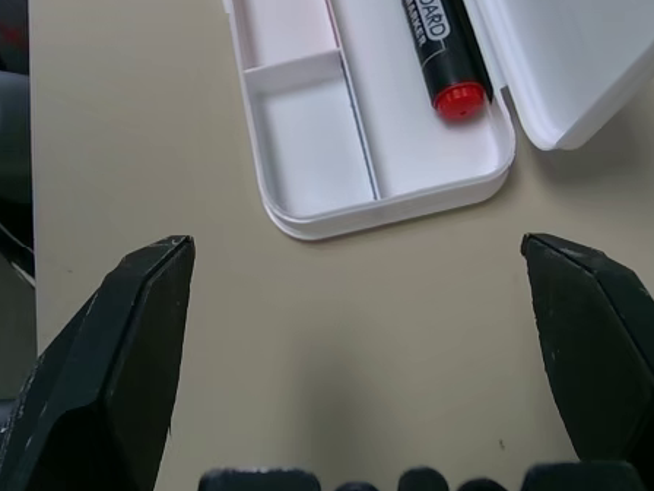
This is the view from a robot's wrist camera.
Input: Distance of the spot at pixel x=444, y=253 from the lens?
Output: around 19.0 cm
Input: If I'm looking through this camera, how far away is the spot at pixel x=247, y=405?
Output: around 18.2 cm
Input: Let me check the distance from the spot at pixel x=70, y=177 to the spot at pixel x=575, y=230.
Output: around 18.1 cm
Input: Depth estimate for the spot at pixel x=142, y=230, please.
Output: around 20.5 cm
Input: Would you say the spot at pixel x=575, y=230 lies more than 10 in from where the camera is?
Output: no
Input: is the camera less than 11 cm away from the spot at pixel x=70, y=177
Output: no
